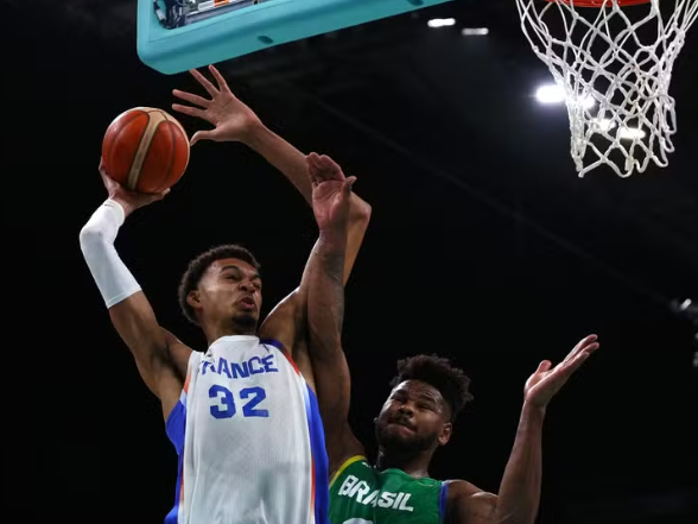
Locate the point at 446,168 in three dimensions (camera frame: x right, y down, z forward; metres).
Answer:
(0.72, -0.69, 18.14)

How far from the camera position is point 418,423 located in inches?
319

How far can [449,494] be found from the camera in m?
7.78

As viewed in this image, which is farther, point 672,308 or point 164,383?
point 672,308

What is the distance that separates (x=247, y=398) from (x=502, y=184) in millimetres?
12311

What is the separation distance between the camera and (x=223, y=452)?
6.09m

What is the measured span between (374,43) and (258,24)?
912cm

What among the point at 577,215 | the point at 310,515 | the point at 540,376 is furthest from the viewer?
the point at 577,215

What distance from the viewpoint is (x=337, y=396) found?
22.3 feet

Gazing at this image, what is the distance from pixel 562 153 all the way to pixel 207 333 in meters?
11.2

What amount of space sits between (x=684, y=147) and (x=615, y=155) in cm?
151

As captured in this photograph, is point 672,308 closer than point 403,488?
No

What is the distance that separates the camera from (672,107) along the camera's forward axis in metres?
7.50

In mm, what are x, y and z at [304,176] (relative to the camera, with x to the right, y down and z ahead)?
(-136, -261, 7497)

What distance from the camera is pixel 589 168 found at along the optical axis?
727 cm

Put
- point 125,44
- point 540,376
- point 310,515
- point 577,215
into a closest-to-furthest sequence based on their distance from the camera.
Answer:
point 310,515 < point 540,376 < point 125,44 < point 577,215

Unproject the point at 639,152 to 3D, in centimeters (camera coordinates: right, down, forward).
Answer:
(211, -80, 1789)

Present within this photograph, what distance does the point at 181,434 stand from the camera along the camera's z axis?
6322mm

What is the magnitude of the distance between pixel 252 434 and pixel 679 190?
12479mm

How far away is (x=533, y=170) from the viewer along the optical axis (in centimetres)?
1818

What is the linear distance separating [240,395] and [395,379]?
2485mm

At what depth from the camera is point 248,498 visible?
6.00 metres
